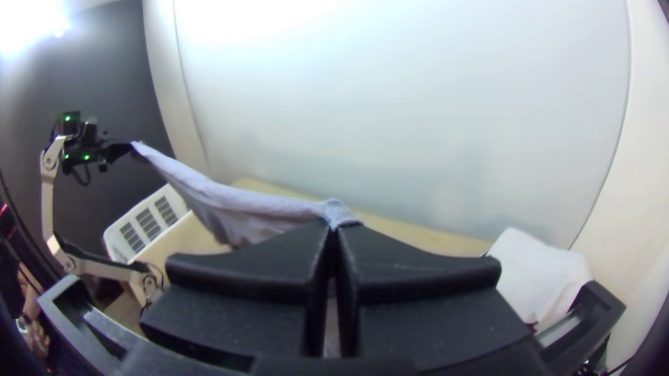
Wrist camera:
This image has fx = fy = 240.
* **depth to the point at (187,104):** 46 inches.
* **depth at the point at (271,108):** 34 inches.
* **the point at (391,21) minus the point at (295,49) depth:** -7 inches.
